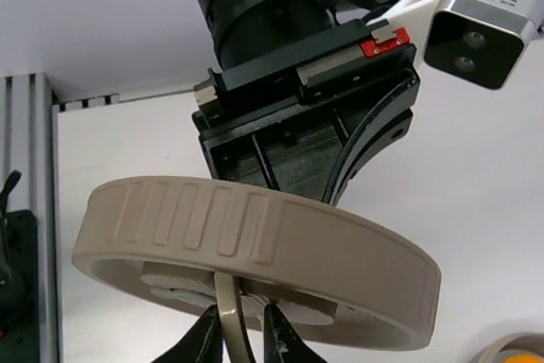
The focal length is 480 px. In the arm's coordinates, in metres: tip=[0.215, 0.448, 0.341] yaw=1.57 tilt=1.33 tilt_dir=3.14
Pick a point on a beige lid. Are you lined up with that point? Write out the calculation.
Beige lid: pixel (352, 285)
Where the gripper would land if lowered straight down: (240, 312)
Error right in the picture ≈ 0.027 m
Error up in the picture ≈ -0.005 m (as if seen from straight overhead; perspective puts the point's pixel above the landing spot)
Picture right, in the arm's axes = (cos(yaw), sin(yaw)) = (cos(1.57), sin(1.57)) = (0.001, 1.000)
Picture up, in the arm's axes = (-sin(yaw), cos(yaw)) = (-1.000, 0.001)
Move = error right × picture right + error up × picture up = 0.027 × (0.001, 1.000) + (-0.005) × (-1.000, 0.001) = (0.005, 0.027) m
Target = tip + move = (0.215, 0.448) + (0.005, 0.027) = (0.220, 0.475) m
Distance to move = √(0.005² + 0.027²) = 0.027 m
Lined up (within 0.02 m)? 0.027 ≥ 0.02, so no
